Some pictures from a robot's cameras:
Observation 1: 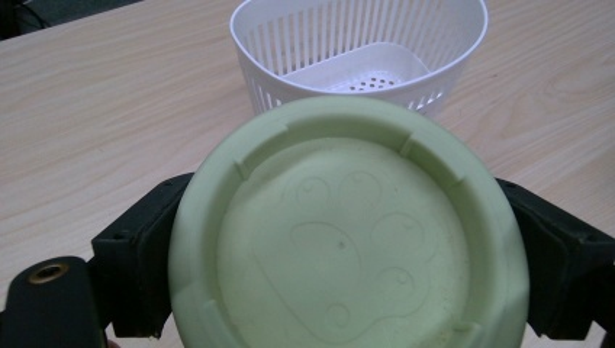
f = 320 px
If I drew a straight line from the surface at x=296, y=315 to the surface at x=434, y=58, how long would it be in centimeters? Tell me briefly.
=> Close to 25.3 cm.
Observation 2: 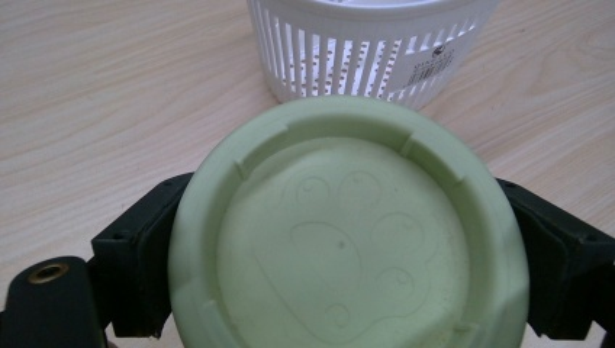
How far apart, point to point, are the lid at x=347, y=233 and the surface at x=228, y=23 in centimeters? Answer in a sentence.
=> The distance is about 27.1 cm.
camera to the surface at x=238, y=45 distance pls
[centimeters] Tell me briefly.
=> About 27.0 cm from the camera.
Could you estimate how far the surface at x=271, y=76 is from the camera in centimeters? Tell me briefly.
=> 21.1 cm from the camera.
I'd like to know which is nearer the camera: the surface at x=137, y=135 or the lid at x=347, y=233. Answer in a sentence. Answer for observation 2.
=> I'd say the lid at x=347, y=233.
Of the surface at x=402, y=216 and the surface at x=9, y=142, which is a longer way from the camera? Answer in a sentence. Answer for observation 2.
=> The surface at x=9, y=142 lies farther out.
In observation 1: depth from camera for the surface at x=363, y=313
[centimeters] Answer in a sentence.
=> The camera is 6.7 cm from the surface at x=363, y=313.
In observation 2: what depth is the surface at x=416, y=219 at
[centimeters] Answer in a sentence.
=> The camera is 7.3 cm from the surface at x=416, y=219.
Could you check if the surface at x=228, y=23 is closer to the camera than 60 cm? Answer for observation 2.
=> Yes
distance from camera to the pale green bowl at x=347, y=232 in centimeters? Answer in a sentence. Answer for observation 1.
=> That's 7.2 cm.
